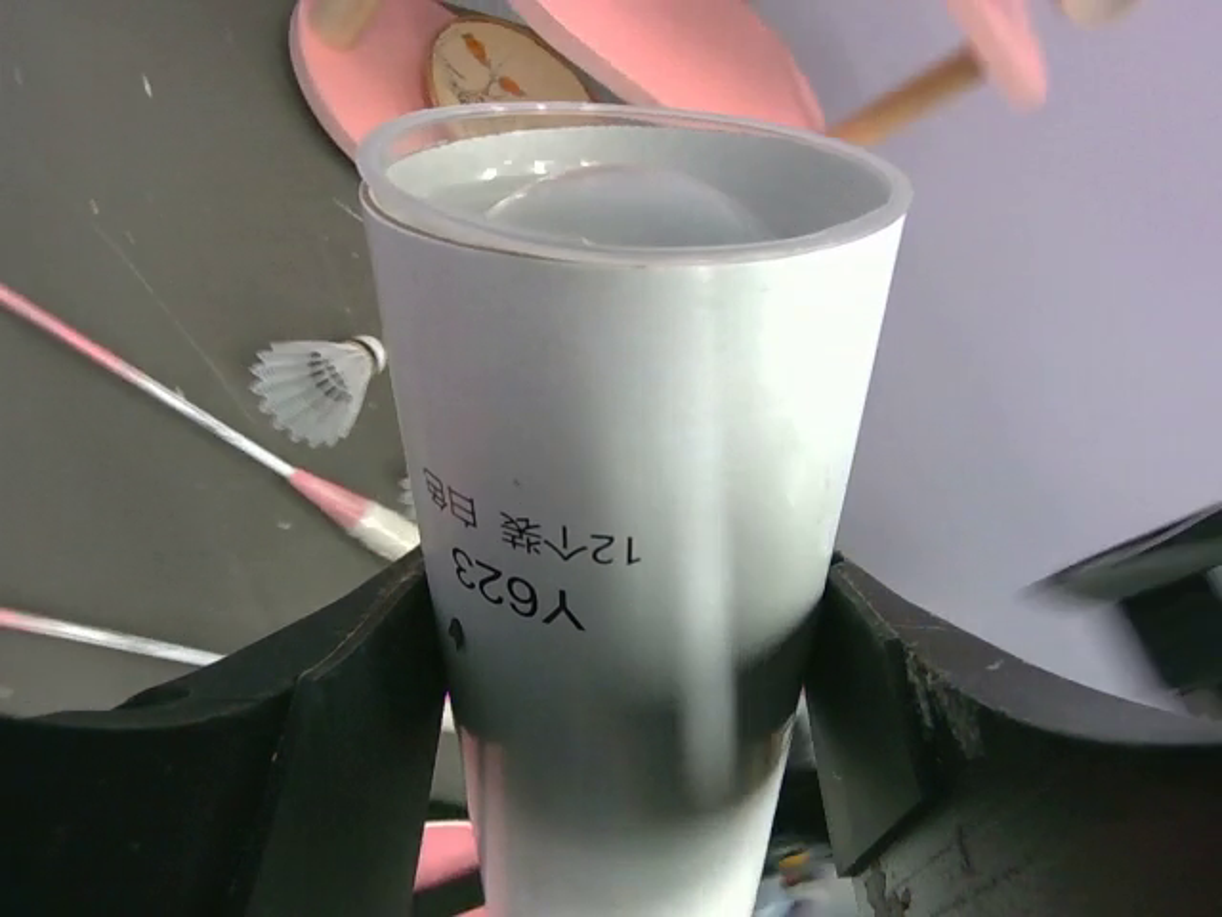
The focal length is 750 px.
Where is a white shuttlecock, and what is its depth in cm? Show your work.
Location: (312, 383)
Edge pixels: (259, 397), (365, 389)
Span in pixels = √((365 − 259)² + (397 − 389)²) = 106 px
True span ≈ 6.0 cm
Distance = focal length × true span ÷ span in pixels = 750 × 6.0 ÷ 106 = 42.5 cm
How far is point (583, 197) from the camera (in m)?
0.11
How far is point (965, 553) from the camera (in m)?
0.80
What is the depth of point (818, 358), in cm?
8.1
